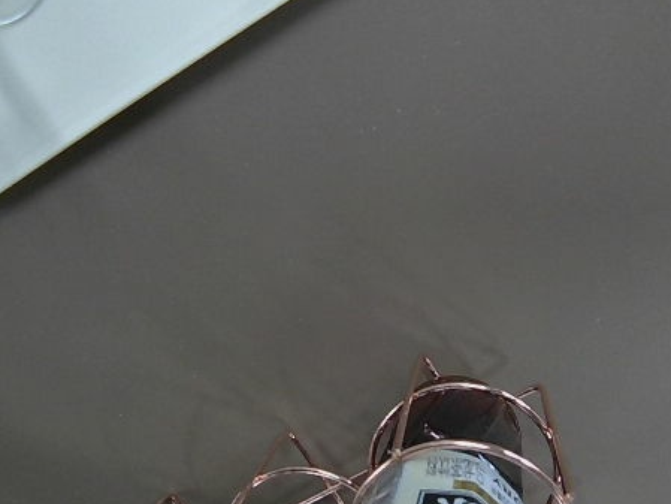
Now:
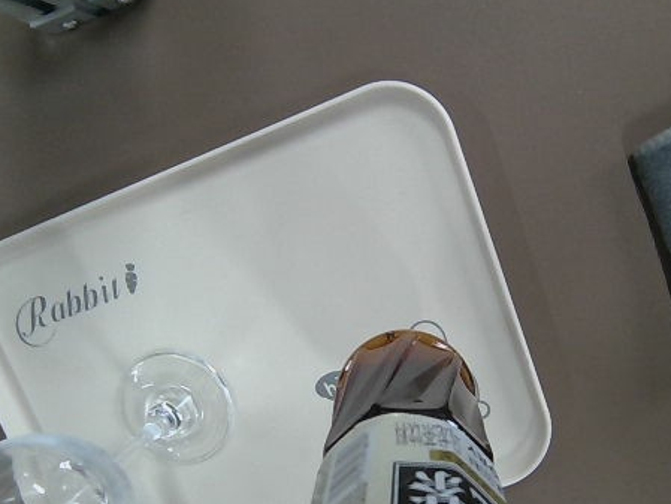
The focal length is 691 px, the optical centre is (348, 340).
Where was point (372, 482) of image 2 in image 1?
moved
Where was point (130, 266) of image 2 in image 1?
out of view
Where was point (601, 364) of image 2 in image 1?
out of view
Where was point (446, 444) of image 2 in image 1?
moved
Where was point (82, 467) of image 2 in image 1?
out of view
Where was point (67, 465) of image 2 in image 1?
out of view
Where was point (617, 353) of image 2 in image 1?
out of view
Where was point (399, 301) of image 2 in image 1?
out of view
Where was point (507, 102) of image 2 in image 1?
out of view
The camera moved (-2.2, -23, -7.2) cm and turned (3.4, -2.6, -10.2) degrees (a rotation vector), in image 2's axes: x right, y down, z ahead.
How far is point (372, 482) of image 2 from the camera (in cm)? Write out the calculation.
Same point in image 1: it moved, so can't triangulate
Depth by eye: about 15.8 cm
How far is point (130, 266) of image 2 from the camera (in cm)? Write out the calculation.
Same point in image 1: out of view, so can't triangulate
Depth by eye: about 39.2 cm
